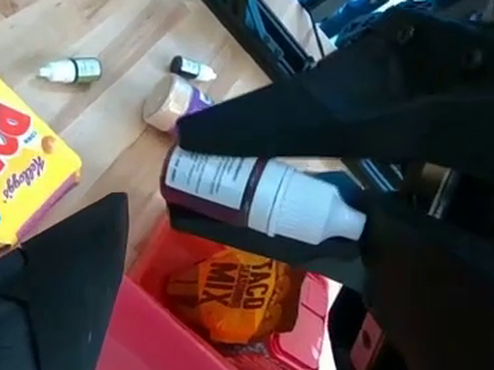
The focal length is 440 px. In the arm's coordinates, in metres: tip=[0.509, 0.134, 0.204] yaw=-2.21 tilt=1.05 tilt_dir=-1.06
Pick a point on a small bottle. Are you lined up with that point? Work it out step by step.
Small bottle: at (246, 190)
Where the gripper would land, going straight down: (252, 212)
Offset right in the picture ≈ -0.008 m
Offset up in the picture ≈ 0.002 m
Picture right, in the arm's axes = (cos(yaw), sin(yaw)) = (cos(-2.21), sin(-2.21)) = (-0.597, -0.803)
Picture up, in the arm's axes = (-sin(yaw), cos(yaw)) = (0.803, -0.597)
Move = offset right * picture right + offset up * picture up = -0.008 * (-0.597, -0.803) + 0.002 * (0.803, -0.597) = (0.006, 0.005) m
Goal = tip + move = (0.509, 0.134) + (0.006, 0.005) = (0.515, 0.139) m
Distance to move = sqrt(0.006^2 + 0.005^2) = 0.008 m
Lined up (within 0.02 m)? 0.008 < 0.02, so yes
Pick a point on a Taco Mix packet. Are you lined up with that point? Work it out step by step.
Taco Mix packet: at (231, 282)
Where the gripper would land, going straight down: (252, 212)
Offset right in the picture ≈ 0.120 m, ignoring height (the point only appears left of the landing spot because of the viewpoint)
Offset up in the picture ≈ 0.031 m, ignoring height (the point only appears below the landing spot because of the viewpoint)
Picture right, in the arm's axes = (cos(yaw), sin(yaw)) = (cos(-2.21), sin(-2.21)) = (-0.597, -0.803)
Picture up, in the arm's axes = (-sin(yaw), cos(yaw)) = (0.803, -0.597)
Move = offset right * picture right + offset up * picture up = 0.120 * (-0.597, -0.803) + 0.031 * (0.803, -0.597) = (-0.047, -0.115) m
Goal = tip + move = (0.509, 0.134) + (-0.047, -0.115) = (0.462, 0.019) m
Distance to move = sqrt((-0.047)^2 + (-0.115)^2) = 0.124 m
Lined up (within 0.02 m)? 0.124 >= 0.02, so no
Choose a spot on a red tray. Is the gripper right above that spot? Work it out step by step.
Red tray: at (186, 302)
Where the gripper would land, going straight down: (252, 212)
Offset right in the picture ≈ 0.106 m, ignoring height (the point only appears left of the landing spot because of the viewpoint)
Offset up in the picture ≈ 0.022 m, ignoring height (the point only appears below the landing spot because of the viewpoint)
Picture right, in the arm's axes = (cos(yaw), sin(yaw)) = (cos(-2.21), sin(-2.21)) = (-0.597, -0.803)
Picture up, in the arm's axes = (-sin(yaw), cos(yaw)) = (0.803, -0.597)
Move = offset right * picture right + offset up * picture up = 0.106 * (-0.597, -0.803) + 0.022 * (0.803, -0.597) = (-0.046, -0.098) m
Goal = tip + move = (0.509, 0.134) + (-0.046, -0.098) = (0.463, 0.036) m
Distance to move = sqrt((-0.046)^2 + (-0.098)^2) = 0.108 m
Lined up (within 0.02 m)? 0.108 >= 0.02, so no
